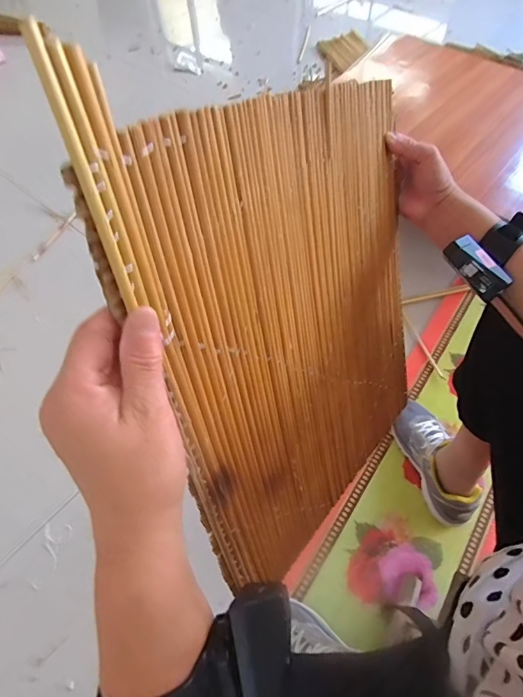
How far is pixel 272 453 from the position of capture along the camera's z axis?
0.38m

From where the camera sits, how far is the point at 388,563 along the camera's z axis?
70.3cm

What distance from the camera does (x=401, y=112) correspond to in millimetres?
1191

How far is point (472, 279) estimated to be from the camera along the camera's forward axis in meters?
0.40

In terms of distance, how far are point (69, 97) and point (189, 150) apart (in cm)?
6.7

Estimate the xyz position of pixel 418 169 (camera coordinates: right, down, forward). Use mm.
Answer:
(175, -200, 438)

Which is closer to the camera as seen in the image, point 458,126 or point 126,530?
point 126,530

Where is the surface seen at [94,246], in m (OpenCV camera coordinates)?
(-0.080, -0.049, 0.196)

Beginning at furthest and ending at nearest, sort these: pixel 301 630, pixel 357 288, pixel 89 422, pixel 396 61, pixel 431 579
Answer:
pixel 396 61, pixel 431 579, pixel 301 630, pixel 357 288, pixel 89 422

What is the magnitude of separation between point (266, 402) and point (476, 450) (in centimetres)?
45.0

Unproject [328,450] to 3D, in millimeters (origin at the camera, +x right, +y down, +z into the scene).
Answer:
(80, 122, 473)

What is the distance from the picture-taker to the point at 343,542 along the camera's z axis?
2.376 feet

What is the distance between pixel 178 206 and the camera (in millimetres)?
224

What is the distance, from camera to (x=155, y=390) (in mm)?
208

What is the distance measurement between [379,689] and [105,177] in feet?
1.61

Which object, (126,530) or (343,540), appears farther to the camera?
(343,540)

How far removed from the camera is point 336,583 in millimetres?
692

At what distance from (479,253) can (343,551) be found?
56.9cm

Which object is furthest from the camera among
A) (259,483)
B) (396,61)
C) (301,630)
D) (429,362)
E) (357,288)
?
(396,61)

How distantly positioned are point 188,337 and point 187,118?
0.12 m

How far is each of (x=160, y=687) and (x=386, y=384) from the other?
1.462 ft

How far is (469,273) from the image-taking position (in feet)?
1.31

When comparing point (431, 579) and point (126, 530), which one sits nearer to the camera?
point (126, 530)
